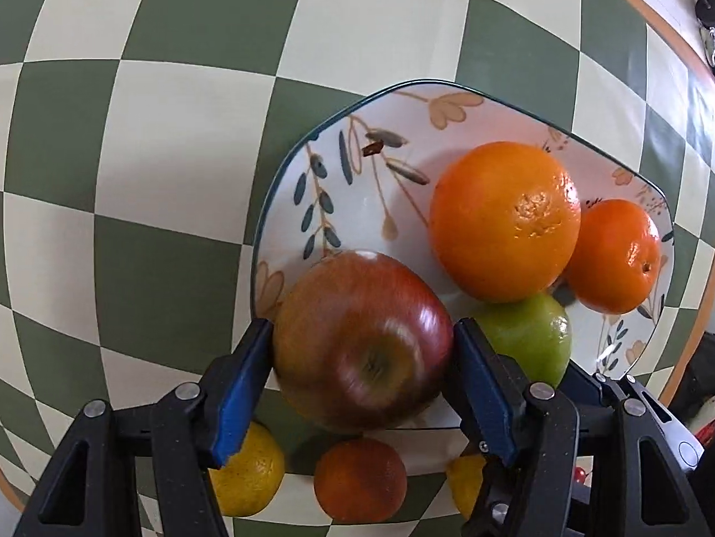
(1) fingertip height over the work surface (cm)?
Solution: 3.0
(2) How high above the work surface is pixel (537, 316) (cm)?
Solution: 4.8
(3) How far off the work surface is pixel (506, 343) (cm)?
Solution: 4.8
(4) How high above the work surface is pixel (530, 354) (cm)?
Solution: 5.4
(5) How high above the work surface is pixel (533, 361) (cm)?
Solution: 5.5
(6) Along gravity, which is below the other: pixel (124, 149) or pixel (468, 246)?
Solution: pixel (124, 149)
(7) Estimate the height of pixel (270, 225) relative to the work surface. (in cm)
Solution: 2.8
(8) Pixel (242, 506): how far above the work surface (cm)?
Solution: 5.2
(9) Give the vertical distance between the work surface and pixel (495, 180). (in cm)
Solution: 5.0
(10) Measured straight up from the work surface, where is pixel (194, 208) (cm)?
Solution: 0.0
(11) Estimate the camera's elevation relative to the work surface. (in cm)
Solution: 14.9
